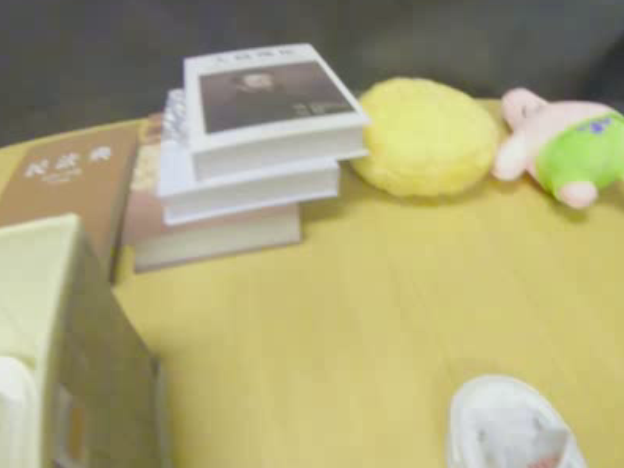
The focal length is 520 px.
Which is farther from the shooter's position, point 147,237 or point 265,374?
point 147,237

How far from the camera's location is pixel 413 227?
1.763 feet

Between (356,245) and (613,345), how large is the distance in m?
0.27

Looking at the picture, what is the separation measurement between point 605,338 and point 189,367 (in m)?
0.37

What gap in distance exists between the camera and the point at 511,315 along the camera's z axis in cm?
43.1

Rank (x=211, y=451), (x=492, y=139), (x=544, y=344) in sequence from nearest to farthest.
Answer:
(x=211, y=451) → (x=544, y=344) → (x=492, y=139)

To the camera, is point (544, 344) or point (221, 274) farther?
point (221, 274)

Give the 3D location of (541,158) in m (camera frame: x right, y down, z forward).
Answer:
(0.260, -0.108, 0.561)

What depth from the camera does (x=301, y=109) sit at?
51.6 cm

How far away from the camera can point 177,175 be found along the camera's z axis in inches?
19.34

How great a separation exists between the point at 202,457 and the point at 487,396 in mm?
218

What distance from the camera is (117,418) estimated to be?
10.91 inches

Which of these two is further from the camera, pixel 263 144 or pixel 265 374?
pixel 263 144

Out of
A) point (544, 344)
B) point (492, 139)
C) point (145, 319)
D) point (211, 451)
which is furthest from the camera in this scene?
point (492, 139)

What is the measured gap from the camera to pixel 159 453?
34.7 cm

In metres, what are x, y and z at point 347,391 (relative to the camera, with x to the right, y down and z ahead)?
(0.022, 0.137, 0.385)

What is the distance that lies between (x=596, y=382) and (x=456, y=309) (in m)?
0.14

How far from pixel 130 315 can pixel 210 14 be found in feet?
1.96

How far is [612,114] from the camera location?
541 millimetres

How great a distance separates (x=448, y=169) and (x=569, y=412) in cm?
30.9

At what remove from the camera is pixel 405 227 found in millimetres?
538

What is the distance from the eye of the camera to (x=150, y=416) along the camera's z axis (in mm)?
354

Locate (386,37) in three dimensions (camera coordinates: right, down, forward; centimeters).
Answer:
(9.4, -39.3, 84.9)
